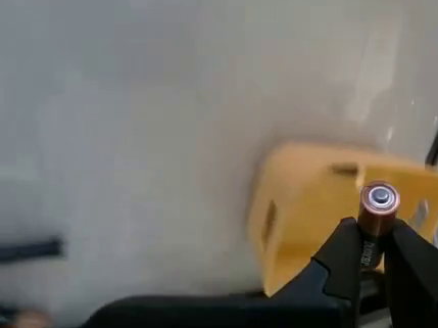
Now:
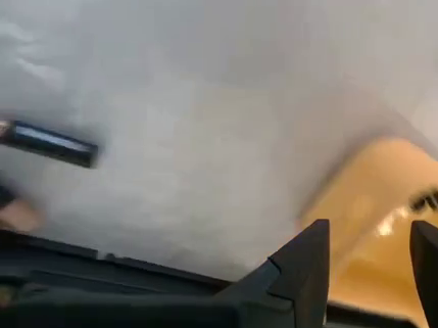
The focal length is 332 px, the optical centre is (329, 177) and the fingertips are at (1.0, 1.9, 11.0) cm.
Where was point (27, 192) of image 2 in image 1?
[25, 301]
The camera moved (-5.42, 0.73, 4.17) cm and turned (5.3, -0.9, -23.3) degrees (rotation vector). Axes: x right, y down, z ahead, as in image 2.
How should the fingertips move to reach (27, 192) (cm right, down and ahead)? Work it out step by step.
In image 1: (25, 301)
Lens distortion: small
With the camera's turn undone = (25, 301) rotated by (-5.3, 0.9, 23.3) degrees = (-2, 202)
Parallax in x = -2 - 27 = -29 px
Pixels from centre = -2 - 329 = -331 px
Depth = (focal length × move right - pixels from centre × move ahead) / parallax = (332 × (-5.42) - (-331) × 4.17) / (-29) = (-1799.44 - (-1380.27)) / (-29) = -419.17 / (-29) = 14.5 cm
Right of the camera ≈ -13.4 cm
Down from the camera ≈ 0.7 cm
Offset = (right, down, depth) - fingertips = (-13.4, 0.7, 14.5) - (1.0, 1.9, 11.0) = (-14.4, -1.2, 3.5) cm
Between the fingers? no
